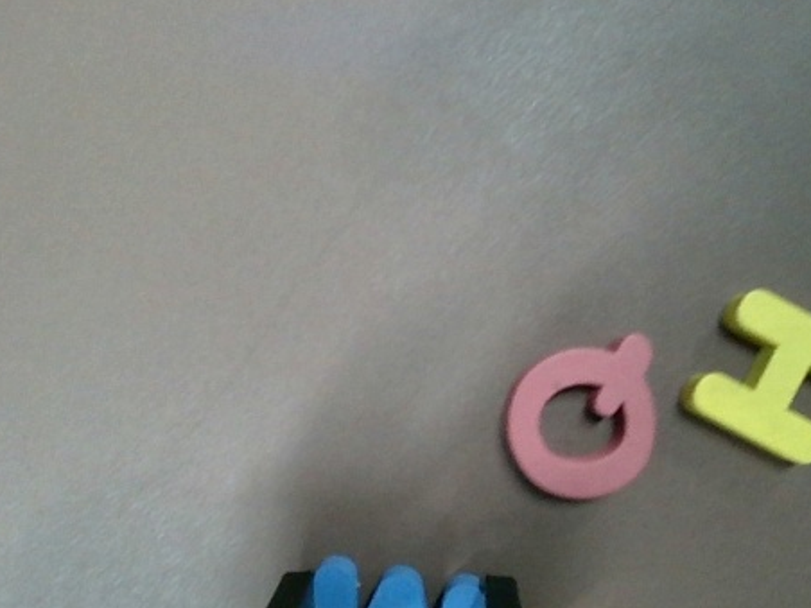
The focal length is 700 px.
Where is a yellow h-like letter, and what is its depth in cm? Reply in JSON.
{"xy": [801, 345], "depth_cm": 14.9}
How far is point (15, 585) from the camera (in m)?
0.158
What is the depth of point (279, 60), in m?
0.152
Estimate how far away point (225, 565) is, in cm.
15.8
